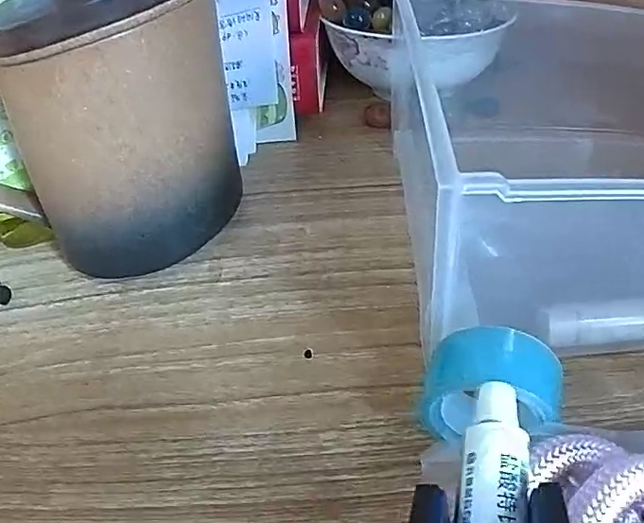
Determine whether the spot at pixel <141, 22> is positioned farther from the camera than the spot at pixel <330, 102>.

no

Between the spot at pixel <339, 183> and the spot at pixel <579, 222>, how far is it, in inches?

5.8

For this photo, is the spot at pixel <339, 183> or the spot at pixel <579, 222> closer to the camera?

spot at pixel <579, 222>

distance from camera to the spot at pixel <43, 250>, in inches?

10.2

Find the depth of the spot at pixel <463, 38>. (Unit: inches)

10.2

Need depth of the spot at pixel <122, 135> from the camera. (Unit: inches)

7.4

